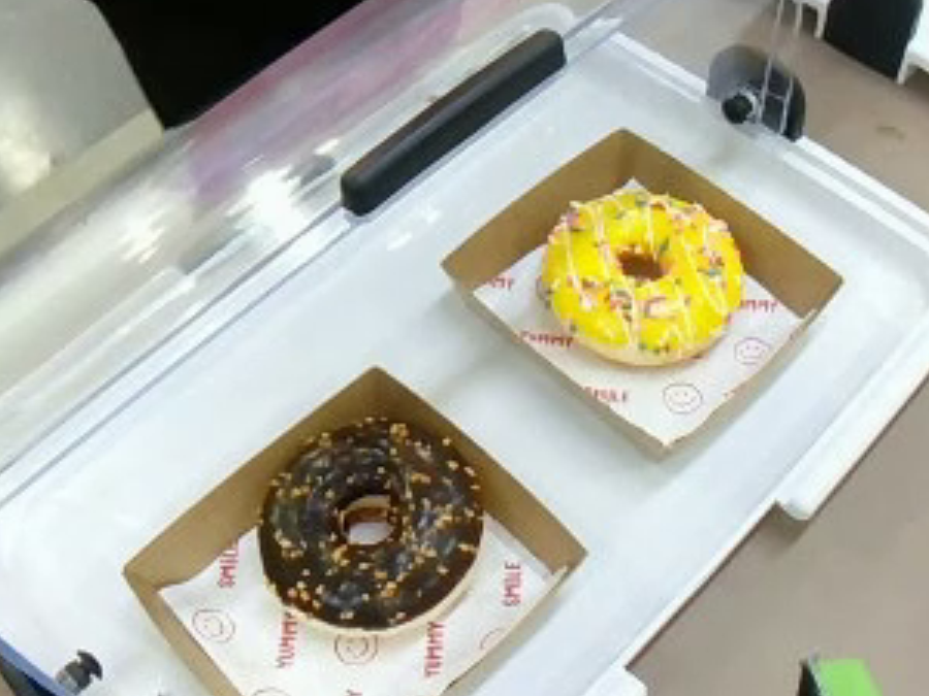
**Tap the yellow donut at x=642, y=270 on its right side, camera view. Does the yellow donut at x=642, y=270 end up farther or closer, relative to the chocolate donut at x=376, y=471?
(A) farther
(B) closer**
B

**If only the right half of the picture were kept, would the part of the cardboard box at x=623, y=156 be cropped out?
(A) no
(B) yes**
A

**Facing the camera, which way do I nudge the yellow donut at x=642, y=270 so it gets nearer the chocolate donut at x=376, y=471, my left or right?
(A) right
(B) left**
A

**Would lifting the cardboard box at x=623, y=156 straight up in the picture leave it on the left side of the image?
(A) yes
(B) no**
B

